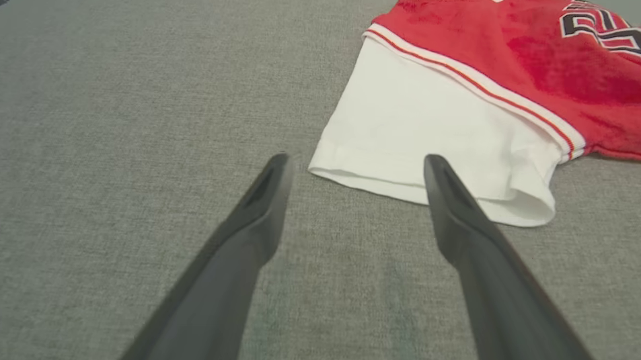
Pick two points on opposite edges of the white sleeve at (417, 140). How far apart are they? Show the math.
True size ≈ 12.3 cm
Edges: (338, 104), (554, 202)
Size in pixels = √((554 - 338)² + (202 - 104)²) = 237 px
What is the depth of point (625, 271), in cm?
14.9
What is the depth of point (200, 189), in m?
0.158
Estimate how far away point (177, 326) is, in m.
0.058
